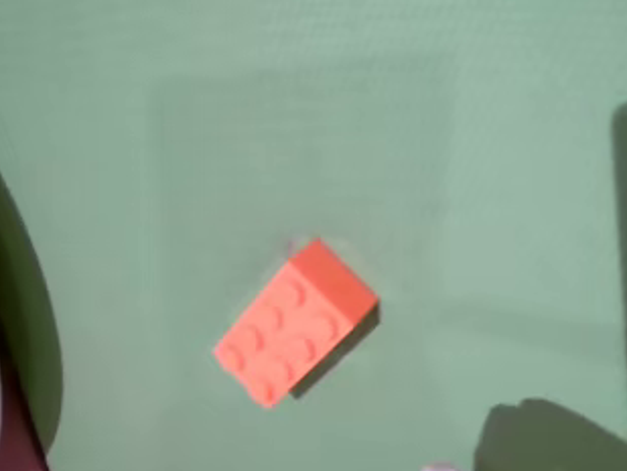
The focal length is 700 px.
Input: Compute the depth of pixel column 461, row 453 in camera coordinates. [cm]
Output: 14
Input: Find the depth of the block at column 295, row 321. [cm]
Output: 14
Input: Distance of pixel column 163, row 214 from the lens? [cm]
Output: 16
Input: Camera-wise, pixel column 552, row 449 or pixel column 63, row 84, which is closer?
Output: pixel column 552, row 449
